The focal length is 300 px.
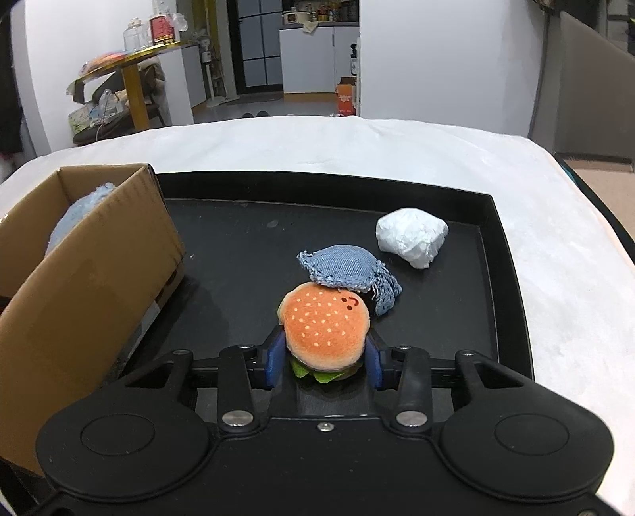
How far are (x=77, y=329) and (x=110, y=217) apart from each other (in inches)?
2.25

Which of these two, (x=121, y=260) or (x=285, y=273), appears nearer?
(x=121, y=260)

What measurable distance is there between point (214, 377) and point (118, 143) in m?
0.718

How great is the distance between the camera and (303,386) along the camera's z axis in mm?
139

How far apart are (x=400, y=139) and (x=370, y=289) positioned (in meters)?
0.323

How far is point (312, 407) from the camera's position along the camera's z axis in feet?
0.427

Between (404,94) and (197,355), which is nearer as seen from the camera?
(197,355)

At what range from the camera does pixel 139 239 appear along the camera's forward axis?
0.138 m

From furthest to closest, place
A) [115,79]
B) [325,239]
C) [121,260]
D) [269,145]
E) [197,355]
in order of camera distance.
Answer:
[115,79]
[269,145]
[325,239]
[197,355]
[121,260]

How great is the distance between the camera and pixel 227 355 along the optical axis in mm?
94

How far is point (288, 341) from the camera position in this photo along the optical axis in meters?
0.126

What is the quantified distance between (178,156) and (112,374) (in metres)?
0.381

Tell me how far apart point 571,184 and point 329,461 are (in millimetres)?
428

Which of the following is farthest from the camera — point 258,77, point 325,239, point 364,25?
point 258,77

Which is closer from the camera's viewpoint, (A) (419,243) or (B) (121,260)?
(B) (121,260)

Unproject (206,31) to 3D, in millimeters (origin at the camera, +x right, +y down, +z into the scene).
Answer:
(-1132, -2228, 2070)

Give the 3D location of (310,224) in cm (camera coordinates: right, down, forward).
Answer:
(-0.9, -2.9, 23.1)

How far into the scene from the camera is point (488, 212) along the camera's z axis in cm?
19.6

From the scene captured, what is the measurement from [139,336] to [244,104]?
2625mm

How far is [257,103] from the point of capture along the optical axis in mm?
2278

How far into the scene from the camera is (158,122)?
1.274 meters

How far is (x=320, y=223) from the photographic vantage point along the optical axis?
23.1 centimetres

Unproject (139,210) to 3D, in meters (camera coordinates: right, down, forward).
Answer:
(-0.098, -0.027, 0.135)
